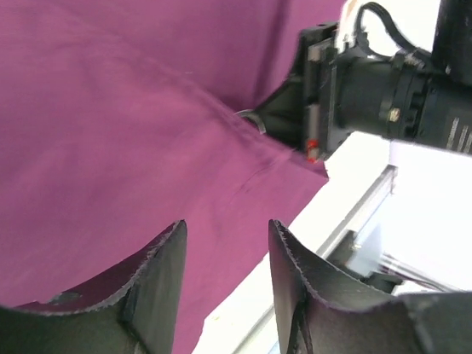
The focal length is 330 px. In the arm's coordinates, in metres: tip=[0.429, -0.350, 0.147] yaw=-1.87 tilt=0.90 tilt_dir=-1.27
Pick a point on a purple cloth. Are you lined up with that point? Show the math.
Purple cloth: at (113, 71)
Going straight down, the gripper lands at: (98, 153)
Offset right in the picture ≈ 0.019 m
Offset up in the picture ≈ 0.055 m
Picture right, in the arm's axes = (cos(yaw), sin(yaw)) = (cos(-1.87), sin(-1.87)) = (-0.295, -0.956)
Picture up, in the arm's axes = (-sin(yaw), cos(yaw)) = (0.956, -0.295)
Move = offset right × picture right + offset up × picture up = 0.019 × (-0.295, -0.956) + 0.055 × (0.956, -0.295) = (0.047, -0.034) m
Target = tip + move = (0.429, -0.350) + (0.047, -0.034) = (0.476, -0.384) m
Length of the move = √(0.047² + (-0.034)²) = 0.058 m
Lined up (within 0.02 m)? 0.058 ≥ 0.02, so no
